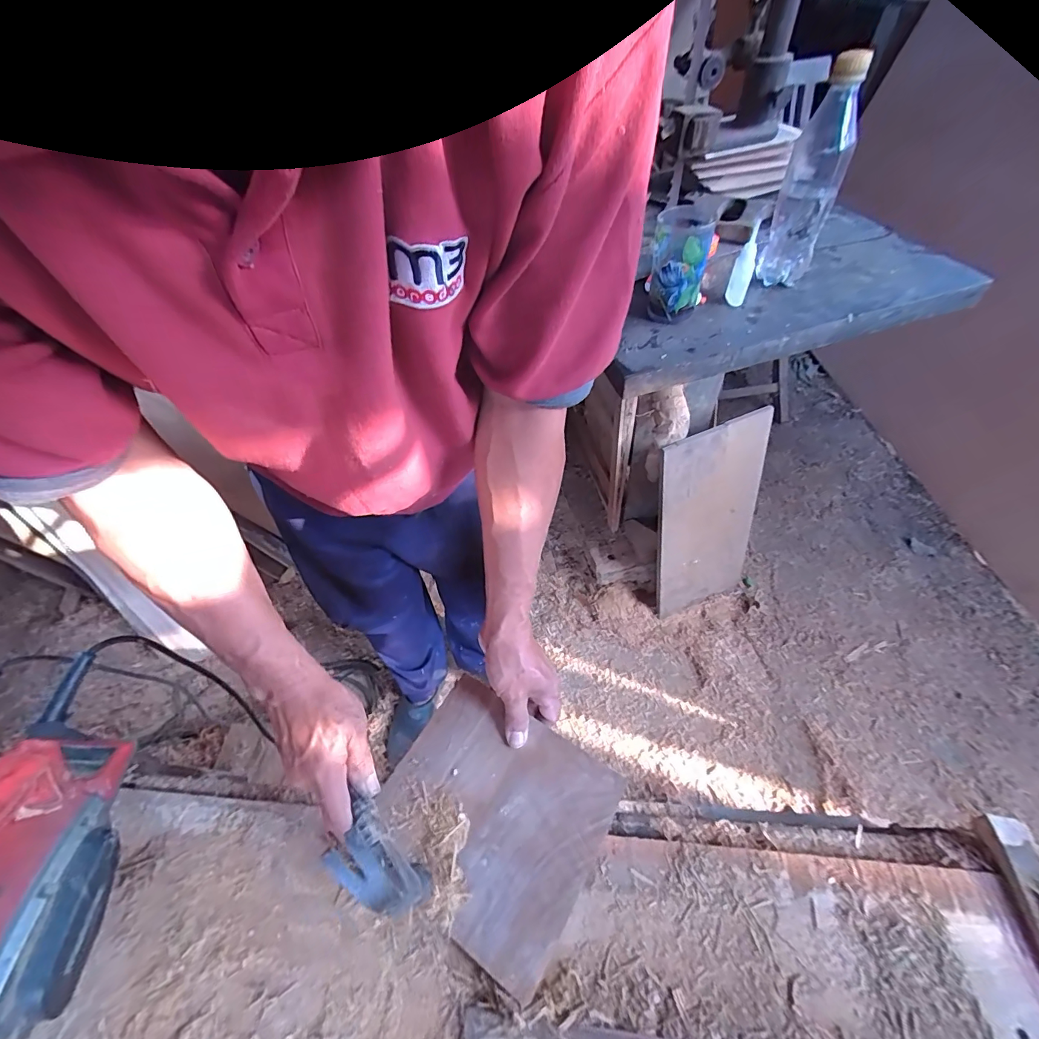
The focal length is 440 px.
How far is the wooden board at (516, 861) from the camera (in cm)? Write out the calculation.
Endpoints: (582, 749), (453, 942)
Physical size ≈ 22.2 cm
Size in the image = √((582 - 453)² + (942 - 749)²) = 232 px
Distance from the camera = focal length · physical size / size in the image = 440 · 22.2 / 232 = 42.1 cm
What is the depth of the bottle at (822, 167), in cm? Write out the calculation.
Endpoints: (857, 48), (778, 285)
Physical size ≈ 30.0 cm
Size in the image = √((857 - 778)² + (285 - 48)²) = 250 px
Distance from the camera = focal length · physical size / size in the image = 440 · 30.0 / 250 = 52.8 cm
